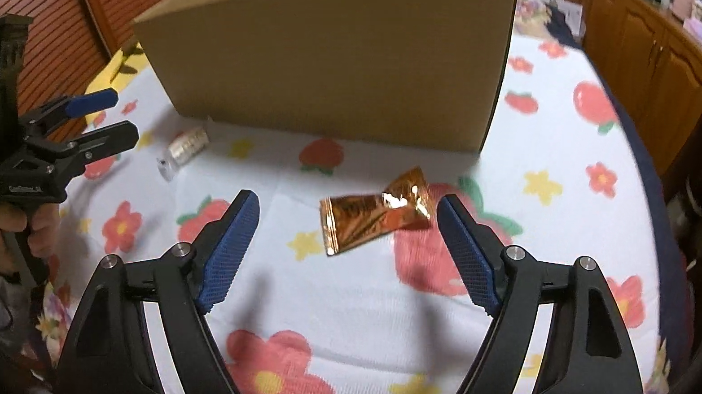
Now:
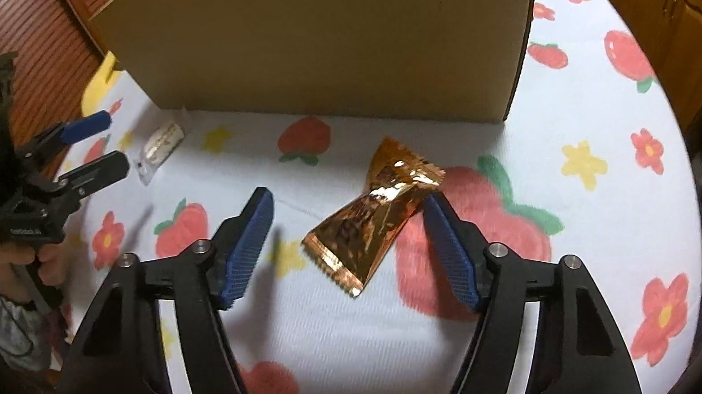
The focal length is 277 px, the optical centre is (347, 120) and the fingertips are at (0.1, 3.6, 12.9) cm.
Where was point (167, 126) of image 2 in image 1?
[194, 131]
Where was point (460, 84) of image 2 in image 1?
[447, 122]
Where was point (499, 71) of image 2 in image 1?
[476, 116]
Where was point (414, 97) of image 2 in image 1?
[411, 129]
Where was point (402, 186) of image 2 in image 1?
[403, 197]
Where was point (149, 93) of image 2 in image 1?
[174, 101]
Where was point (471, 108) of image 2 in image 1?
[453, 141]
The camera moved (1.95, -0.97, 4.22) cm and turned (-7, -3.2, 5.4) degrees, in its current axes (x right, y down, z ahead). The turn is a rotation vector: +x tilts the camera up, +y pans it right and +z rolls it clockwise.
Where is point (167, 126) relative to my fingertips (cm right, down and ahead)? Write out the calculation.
Match in image 1: (194, 131)
Lens distortion: too large to triangulate
Depth ≈ 19.0 cm
Right of the camera ≈ -14.6 cm
Down from the camera ≈ 0.4 cm
From the fingertips = (right, down, depth) − fingertips = (-14.6, 0.4, 19.0) − (0.1, 3.6, 12.9) = (-14.7, -3.2, 6.1) cm
If I closed now, would that point be between the fingertips? no
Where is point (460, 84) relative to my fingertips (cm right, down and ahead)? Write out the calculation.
Match in image 1: (447, 122)
Lens distortion: small
Corrected for the turn = (447, 122) rotated by (7, 3.2, -5.4) degrees = (464, 77)
Disparity in y = 77 − 84 = -7 px, too small to triangulate
Depth ≈ 12.6 cm
Right of the camera ≈ 5.5 cm
Down from the camera ≈ -1.7 cm
From the fingertips = (right, down, depth) − fingertips = (5.5, -1.7, 12.6) − (0.1, 3.6, 12.9) = (5.4, -5.3, -0.3) cm
If I closed now, would that point be between the fingertips? no
